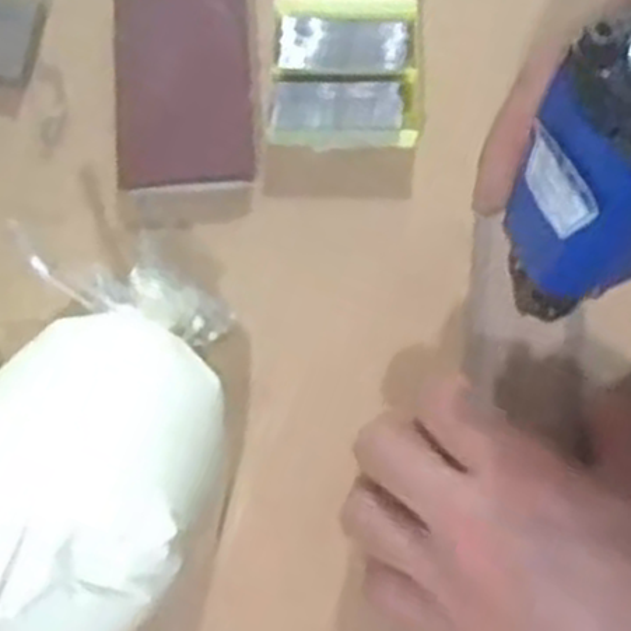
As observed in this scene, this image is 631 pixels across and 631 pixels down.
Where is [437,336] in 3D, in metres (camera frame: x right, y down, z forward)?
(0.048, 0.008, 0.426)

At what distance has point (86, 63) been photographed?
0.458m

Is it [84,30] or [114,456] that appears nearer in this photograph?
[114,456]

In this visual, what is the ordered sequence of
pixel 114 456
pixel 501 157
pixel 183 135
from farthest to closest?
pixel 183 135 > pixel 114 456 > pixel 501 157

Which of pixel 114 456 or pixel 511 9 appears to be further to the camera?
pixel 511 9

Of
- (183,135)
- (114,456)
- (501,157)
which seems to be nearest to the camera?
(501,157)

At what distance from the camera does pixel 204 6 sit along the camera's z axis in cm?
42.8

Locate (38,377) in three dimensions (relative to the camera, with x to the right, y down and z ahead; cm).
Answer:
(-9.9, 2.1, 38.9)

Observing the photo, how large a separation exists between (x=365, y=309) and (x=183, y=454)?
10.1 cm

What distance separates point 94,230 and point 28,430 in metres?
0.095

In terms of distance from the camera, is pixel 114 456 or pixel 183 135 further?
pixel 183 135

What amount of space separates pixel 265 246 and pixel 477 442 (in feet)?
0.435

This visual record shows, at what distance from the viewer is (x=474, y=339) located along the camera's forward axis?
41.2cm

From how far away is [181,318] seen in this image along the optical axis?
0.412m

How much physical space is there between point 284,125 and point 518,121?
139 mm

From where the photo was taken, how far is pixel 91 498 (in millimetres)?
365

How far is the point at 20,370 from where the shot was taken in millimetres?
390

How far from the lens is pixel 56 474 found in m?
0.370

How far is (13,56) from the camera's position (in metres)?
0.451

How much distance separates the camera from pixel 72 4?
1.519ft

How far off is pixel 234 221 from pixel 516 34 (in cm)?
15.0

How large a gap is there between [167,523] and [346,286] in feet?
0.411

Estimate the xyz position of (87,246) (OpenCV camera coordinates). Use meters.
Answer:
(-0.093, -0.028, 0.435)
